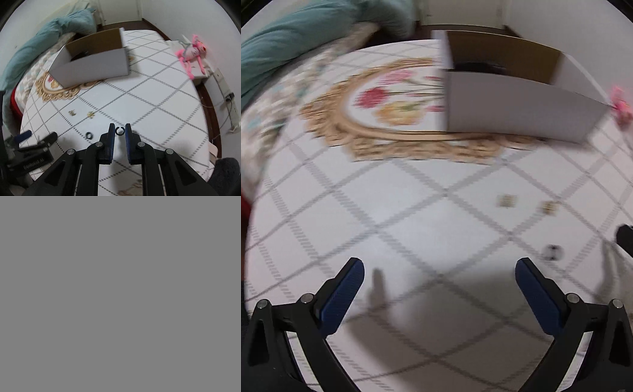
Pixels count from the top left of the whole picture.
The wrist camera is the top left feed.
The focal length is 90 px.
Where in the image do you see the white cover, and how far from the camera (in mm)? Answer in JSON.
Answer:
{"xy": [150, 98], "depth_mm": 166}

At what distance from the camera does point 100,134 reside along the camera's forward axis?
151mm

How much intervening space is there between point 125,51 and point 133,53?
0.107 metres

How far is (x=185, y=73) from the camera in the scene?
17.6cm

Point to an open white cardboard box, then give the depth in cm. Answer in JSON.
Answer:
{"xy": [92, 66], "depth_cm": 16.5}

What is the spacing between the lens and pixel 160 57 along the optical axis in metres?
0.212

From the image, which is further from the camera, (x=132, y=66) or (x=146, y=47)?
(x=146, y=47)

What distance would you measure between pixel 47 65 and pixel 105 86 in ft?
1.241

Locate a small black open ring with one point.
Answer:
(120, 131)

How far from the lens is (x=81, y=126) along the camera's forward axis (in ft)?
0.536

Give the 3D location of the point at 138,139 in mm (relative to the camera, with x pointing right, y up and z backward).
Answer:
(18, -35, -82)

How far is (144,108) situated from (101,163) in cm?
12.0

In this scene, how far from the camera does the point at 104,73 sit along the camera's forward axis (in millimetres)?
187

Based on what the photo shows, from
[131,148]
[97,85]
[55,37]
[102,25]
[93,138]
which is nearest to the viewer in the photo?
[131,148]

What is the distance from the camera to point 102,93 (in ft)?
0.616

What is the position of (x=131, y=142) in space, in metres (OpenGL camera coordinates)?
(0.011, -0.035, -0.077)

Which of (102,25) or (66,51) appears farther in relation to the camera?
(102,25)

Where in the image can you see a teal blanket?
[45, 40]

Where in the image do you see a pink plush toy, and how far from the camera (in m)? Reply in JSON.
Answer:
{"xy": [192, 52], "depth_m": 0.446}

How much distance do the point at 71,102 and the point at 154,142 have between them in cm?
18.7

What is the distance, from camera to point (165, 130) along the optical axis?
136 mm

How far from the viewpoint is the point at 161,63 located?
201mm
